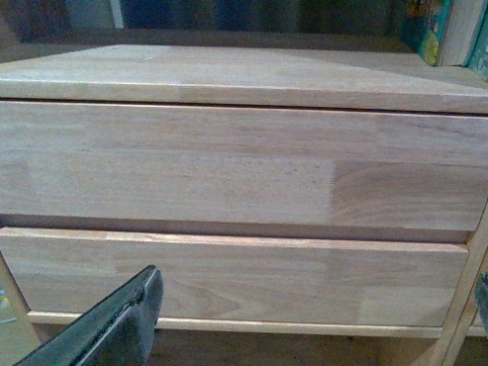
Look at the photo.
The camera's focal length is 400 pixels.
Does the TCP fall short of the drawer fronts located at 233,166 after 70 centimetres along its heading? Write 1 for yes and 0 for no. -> 0
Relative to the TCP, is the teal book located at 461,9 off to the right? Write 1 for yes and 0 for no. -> 1
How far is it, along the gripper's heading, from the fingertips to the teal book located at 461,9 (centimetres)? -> 37.8
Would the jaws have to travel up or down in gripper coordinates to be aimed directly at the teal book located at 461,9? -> up
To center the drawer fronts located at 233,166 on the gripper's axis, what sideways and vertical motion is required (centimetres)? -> left 6.0 / down 10.4
